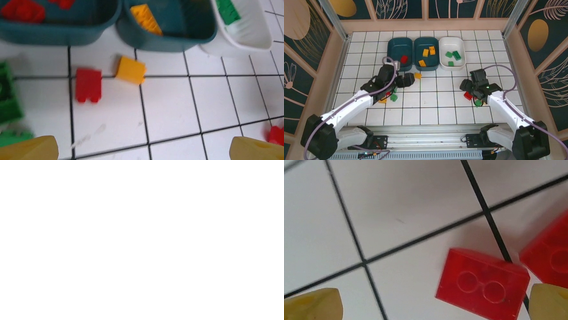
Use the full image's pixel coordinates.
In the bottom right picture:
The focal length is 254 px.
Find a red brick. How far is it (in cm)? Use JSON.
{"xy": [483, 288], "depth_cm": 14.6}
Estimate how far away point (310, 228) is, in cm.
20.9
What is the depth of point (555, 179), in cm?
15.5
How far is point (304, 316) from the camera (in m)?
0.070
